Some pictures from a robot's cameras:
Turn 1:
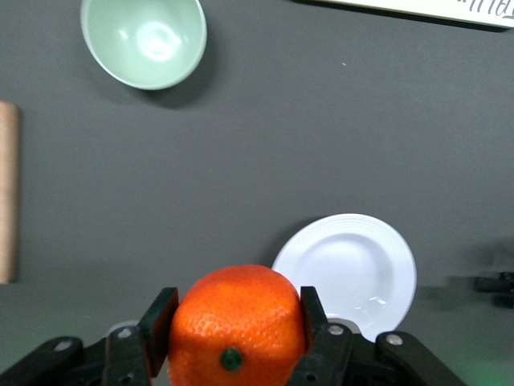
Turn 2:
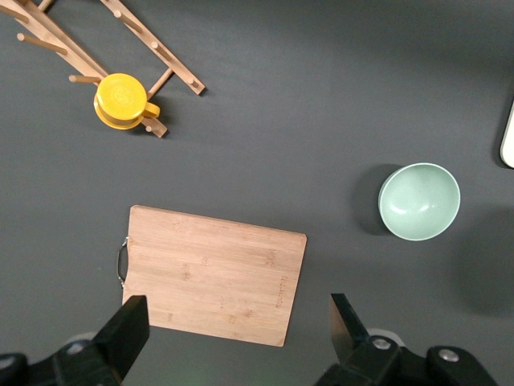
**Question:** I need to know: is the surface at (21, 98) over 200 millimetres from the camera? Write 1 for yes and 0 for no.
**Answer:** 1

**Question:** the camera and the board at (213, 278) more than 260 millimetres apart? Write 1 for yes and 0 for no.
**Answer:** 1

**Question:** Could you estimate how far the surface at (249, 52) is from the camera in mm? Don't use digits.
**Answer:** five hundred thirty-one millimetres

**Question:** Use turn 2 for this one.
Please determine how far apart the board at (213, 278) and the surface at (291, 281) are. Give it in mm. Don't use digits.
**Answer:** one hundred fifty millimetres

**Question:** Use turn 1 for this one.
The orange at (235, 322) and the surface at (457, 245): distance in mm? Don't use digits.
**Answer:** five hundred seven millimetres

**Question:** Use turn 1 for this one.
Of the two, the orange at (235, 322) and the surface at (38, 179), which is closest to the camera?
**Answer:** the orange at (235, 322)

